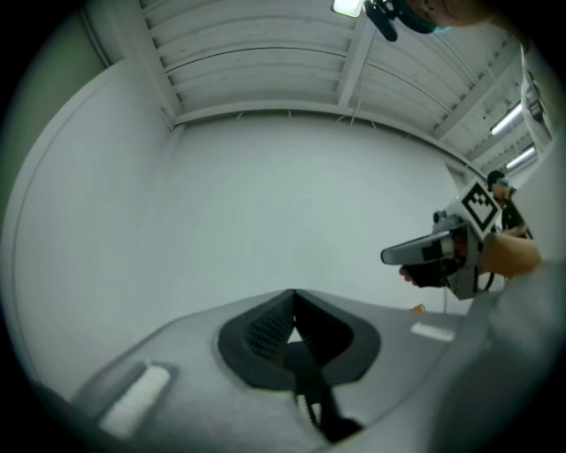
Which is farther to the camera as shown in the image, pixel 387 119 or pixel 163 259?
pixel 387 119

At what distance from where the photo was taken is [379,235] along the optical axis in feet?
3.333

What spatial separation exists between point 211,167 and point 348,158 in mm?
1338

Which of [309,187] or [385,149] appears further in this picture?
[385,149]

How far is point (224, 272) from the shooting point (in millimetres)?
868

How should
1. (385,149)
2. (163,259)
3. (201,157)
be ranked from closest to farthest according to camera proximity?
(163,259)
(201,157)
(385,149)

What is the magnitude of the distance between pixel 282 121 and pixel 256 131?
1.125 ft

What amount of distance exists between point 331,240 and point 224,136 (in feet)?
4.887

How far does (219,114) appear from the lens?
129.5cm

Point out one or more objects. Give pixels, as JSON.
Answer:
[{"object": "thin black strap", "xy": [312, 400]}]

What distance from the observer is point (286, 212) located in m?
1.021

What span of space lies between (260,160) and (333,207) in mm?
774

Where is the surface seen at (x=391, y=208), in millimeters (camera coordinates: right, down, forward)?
(1026, -165, 1098)

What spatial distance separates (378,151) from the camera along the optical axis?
129.4cm

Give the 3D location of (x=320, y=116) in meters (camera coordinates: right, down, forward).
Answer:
(0.438, -1.382, 1.385)

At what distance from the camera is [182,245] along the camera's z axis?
876 mm

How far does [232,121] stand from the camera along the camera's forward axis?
128.3 centimetres

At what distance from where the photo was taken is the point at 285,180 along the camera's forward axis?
1095 mm
